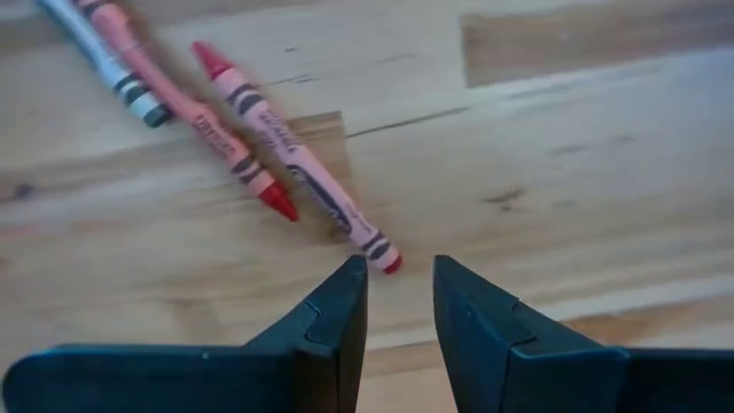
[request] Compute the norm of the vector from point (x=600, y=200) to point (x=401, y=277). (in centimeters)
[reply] 7.4 centimeters
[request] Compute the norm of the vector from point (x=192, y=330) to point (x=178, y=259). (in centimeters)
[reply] 2.9 centimeters
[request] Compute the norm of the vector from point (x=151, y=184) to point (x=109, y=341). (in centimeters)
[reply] 6.5 centimeters
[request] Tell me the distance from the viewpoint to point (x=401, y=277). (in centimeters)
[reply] 13.4 centimeters
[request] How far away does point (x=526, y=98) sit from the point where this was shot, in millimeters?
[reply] 118 millimeters
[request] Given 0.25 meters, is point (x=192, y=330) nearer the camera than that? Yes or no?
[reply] Yes
